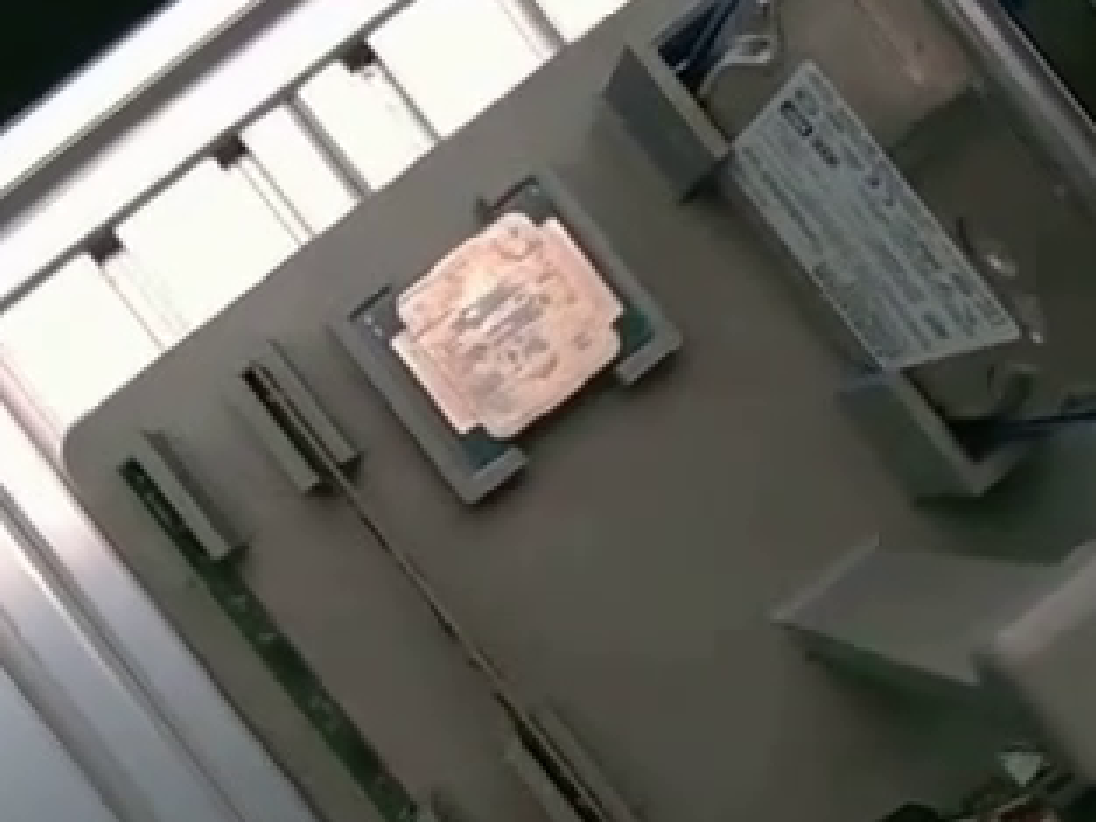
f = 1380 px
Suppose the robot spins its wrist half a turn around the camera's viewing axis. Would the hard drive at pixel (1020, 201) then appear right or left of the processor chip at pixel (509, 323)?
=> Left.
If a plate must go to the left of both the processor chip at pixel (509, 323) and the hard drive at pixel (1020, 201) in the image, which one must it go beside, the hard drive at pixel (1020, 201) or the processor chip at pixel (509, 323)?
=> The processor chip.
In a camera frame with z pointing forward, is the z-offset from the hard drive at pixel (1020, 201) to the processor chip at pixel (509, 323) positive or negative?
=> Positive.
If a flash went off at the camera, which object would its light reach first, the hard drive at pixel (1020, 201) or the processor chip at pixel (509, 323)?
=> The hard drive.
